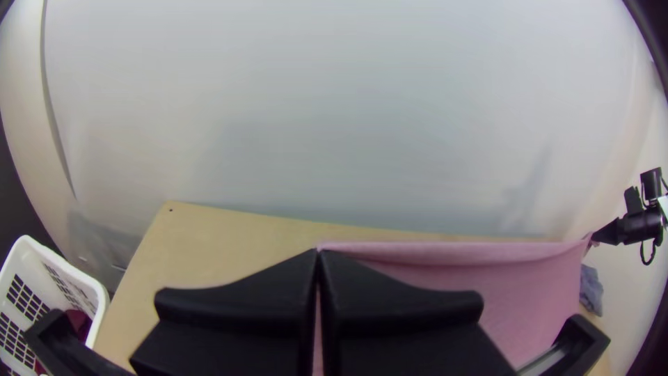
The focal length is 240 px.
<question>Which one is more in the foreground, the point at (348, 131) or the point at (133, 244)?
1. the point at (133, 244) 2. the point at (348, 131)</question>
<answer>2</answer>
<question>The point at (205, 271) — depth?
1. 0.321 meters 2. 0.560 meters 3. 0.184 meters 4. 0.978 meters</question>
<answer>1</answer>
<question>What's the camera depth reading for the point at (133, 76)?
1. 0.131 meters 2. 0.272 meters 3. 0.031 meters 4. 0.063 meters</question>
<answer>2</answer>
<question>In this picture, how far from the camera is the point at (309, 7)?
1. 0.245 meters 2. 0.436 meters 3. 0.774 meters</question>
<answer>1</answer>
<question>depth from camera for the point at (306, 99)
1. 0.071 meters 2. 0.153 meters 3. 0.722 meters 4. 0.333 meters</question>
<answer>4</answer>
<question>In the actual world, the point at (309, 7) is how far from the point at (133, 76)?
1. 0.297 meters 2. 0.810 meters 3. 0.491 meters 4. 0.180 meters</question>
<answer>1</answer>
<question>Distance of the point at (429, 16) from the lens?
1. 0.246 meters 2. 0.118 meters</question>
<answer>1</answer>
